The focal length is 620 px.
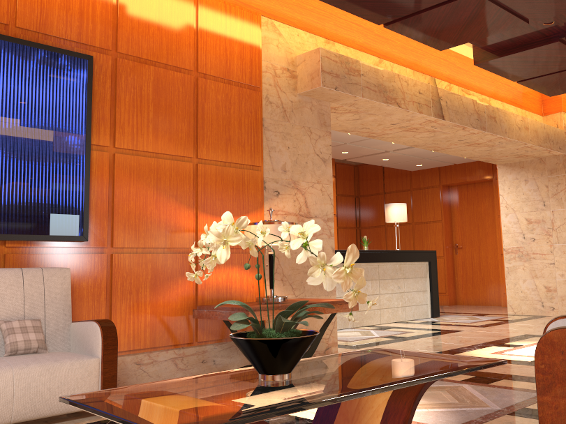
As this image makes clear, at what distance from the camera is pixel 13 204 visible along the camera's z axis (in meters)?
4.39

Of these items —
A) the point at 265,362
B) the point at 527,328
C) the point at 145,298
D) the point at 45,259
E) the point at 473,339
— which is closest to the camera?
the point at 265,362

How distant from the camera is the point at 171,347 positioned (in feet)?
17.2

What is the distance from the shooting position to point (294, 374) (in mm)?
2365

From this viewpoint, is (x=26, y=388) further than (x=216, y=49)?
No

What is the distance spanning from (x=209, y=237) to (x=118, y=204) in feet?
9.76

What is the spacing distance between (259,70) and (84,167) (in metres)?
2.17

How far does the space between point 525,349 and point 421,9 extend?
3635 mm

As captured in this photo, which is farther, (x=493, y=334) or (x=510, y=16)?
(x=493, y=334)

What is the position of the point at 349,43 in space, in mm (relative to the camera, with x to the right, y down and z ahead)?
(793, -1997, 7202)

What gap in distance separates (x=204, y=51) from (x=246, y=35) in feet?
1.88

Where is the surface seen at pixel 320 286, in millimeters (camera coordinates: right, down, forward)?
(399, 779, 6547)

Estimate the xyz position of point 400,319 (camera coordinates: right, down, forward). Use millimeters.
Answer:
(1910, 1728, 10034)

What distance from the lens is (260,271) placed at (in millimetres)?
5943

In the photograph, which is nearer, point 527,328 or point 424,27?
point 424,27

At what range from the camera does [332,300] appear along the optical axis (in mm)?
5386

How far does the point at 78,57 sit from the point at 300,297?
3.12m

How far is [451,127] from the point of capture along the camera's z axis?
8275 millimetres

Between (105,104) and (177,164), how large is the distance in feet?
2.59

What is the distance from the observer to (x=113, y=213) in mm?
4964

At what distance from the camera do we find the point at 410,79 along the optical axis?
740cm

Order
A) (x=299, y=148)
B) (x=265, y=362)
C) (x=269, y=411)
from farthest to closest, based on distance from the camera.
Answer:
(x=299, y=148), (x=265, y=362), (x=269, y=411)

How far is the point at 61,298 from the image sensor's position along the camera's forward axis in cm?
433
